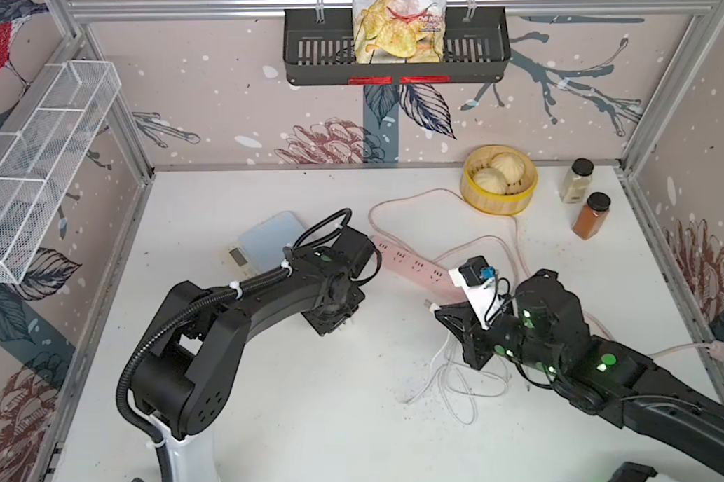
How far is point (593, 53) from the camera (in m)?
1.082
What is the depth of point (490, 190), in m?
1.109
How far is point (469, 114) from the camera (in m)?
1.199
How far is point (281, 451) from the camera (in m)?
0.837
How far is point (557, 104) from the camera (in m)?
1.181
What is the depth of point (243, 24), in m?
1.011
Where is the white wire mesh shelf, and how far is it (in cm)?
(13, 209), 74.5 cm
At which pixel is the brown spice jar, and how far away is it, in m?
(589, 222), 1.067 m
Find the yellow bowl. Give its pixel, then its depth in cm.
(500, 181), 111.6 cm
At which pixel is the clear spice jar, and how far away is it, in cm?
(574, 190), 112.0 cm
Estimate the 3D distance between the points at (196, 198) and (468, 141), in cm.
66.4
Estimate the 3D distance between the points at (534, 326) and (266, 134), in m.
0.819
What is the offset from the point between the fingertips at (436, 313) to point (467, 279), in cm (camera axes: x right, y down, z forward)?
2.5, -6.7, -10.3
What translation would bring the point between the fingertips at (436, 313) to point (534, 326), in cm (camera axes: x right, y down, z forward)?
8.9, -2.1, -17.6
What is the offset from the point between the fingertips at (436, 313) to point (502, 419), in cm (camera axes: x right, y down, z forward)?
12.4, 19.7, 8.6
